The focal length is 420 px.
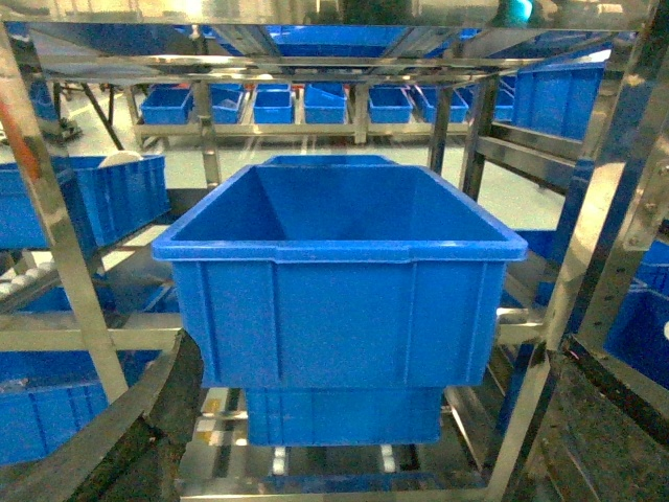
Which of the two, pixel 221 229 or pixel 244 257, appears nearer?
pixel 244 257

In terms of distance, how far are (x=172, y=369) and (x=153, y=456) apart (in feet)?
0.052

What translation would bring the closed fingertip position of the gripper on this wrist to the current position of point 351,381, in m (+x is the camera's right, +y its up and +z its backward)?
(-0.003, -0.108, -0.357)

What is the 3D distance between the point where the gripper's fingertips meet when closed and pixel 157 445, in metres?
0.050

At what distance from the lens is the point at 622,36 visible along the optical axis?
1.486 ft

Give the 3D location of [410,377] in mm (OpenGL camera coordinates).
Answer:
(69, -126, -458)

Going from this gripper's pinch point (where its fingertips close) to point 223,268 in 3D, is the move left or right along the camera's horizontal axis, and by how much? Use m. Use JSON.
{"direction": "left", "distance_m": 0.122}

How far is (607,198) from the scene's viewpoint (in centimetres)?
52.8

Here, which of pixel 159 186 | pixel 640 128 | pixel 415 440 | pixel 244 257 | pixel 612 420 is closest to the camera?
pixel 612 420

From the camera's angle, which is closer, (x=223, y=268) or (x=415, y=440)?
(x=223, y=268)

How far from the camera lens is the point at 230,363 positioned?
1.448 ft

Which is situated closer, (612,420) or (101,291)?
(612,420)

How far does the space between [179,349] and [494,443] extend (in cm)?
83.5

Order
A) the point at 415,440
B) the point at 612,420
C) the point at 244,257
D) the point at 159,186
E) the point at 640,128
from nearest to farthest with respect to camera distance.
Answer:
the point at 612,420, the point at 244,257, the point at 640,128, the point at 415,440, the point at 159,186

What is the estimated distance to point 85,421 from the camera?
0.849 meters

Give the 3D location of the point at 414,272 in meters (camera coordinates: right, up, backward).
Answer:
(0.064, -0.011, -0.396)

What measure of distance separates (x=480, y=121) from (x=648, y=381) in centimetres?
114.7

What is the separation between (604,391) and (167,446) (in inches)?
3.46

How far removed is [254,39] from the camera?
52.7 cm

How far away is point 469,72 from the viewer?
2.923 feet

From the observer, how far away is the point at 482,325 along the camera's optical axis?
43.1 cm

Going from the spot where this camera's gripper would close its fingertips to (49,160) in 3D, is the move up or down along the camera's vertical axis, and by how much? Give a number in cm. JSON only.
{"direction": "up", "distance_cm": 13.3}

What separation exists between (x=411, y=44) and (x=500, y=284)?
36.0 cm

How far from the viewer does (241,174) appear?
732 mm

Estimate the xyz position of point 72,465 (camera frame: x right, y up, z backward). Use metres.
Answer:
(-0.041, -0.031, -0.063)

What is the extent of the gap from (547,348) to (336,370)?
0.372m

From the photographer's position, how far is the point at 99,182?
34.51 inches
